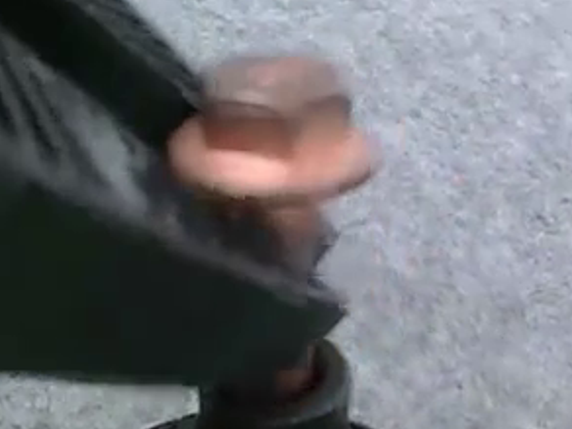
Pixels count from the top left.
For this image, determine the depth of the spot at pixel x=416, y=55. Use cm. 40.3 centimeters
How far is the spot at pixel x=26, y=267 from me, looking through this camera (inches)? 2.8 inches
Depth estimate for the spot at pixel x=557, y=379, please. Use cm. 30.2 centimeters
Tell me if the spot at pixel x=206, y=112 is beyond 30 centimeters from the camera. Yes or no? no
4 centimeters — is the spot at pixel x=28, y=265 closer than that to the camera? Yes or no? no
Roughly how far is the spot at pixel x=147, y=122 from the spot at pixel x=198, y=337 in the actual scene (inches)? 1.1 inches
